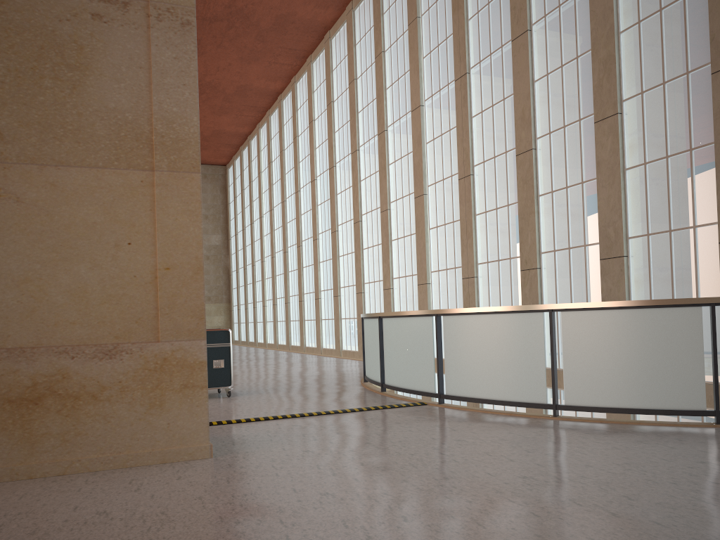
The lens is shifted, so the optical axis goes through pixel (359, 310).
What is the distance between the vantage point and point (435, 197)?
23.7m

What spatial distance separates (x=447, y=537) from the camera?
4.61 m

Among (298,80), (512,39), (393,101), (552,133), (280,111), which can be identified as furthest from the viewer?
(280,111)

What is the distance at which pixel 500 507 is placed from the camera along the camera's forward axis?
5284 mm

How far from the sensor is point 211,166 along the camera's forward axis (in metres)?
60.9

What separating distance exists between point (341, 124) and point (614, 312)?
2604 centimetres

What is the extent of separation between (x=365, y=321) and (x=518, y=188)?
7.03m

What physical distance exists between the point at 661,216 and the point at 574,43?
568cm

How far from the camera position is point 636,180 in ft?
48.9

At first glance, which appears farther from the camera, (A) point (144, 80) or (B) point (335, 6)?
(B) point (335, 6)

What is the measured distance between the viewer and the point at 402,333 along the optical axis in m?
12.6

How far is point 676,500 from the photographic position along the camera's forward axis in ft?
17.3

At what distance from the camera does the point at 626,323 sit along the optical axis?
9.03 m

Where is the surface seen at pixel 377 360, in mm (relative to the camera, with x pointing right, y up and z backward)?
(405, -1119, -14044)

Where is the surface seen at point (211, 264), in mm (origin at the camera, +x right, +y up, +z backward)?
(-14578, 4516, -60995)

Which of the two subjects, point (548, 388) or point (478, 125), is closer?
point (548, 388)

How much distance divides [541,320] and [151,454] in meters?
6.04

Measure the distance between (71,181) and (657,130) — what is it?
41.7ft

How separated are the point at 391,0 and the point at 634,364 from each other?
22913 millimetres

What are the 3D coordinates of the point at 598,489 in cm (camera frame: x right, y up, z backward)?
(219, -164, -570)

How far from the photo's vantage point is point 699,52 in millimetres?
13262

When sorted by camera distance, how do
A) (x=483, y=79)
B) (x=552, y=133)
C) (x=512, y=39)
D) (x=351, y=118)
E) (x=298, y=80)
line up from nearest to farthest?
(x=552, y=133)
(x=512, y=39)
(x=483, y=79)
(x=351, y=118)
(x=298, y=80)

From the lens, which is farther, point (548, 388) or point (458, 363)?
point (548, 388)
